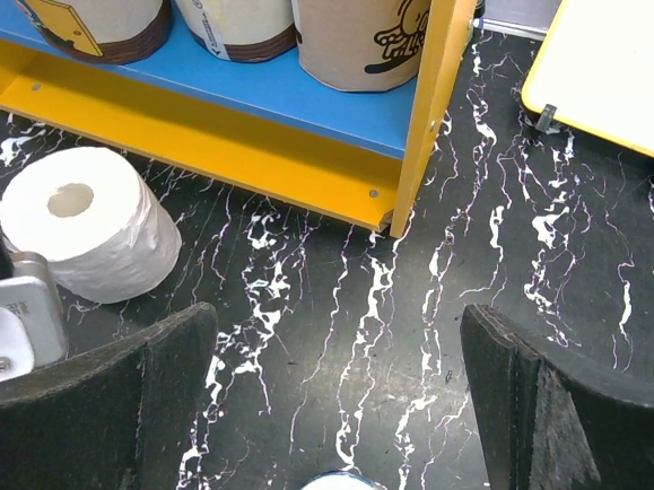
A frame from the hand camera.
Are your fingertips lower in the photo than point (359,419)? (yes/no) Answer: no
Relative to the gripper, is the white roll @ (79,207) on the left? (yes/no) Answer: yes
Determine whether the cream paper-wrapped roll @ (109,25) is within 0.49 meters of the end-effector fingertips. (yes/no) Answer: yes
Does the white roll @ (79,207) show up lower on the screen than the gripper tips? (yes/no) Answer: no
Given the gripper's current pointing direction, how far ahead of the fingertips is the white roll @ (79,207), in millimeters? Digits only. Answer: 191
